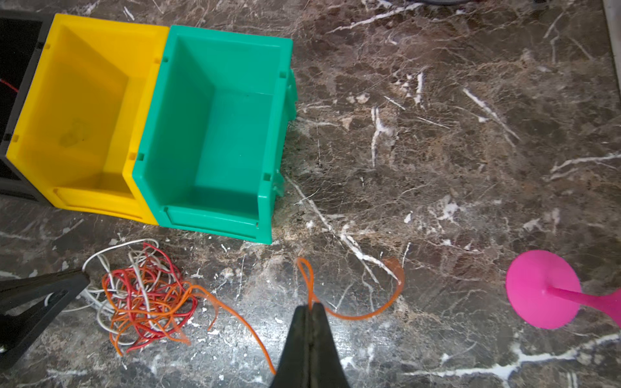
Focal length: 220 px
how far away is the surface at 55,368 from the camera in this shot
It's about 24.5 centimetres away.
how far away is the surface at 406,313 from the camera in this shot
It's about 23.7 centimetres away.
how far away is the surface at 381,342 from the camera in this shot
It's about 23.4 centimetres away.
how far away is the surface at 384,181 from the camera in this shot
It's about 25.7 centimetres away.
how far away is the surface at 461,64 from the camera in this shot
It's about 27.3 centimetres away.
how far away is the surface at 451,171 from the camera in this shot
It's about 25.5 centimetres away.
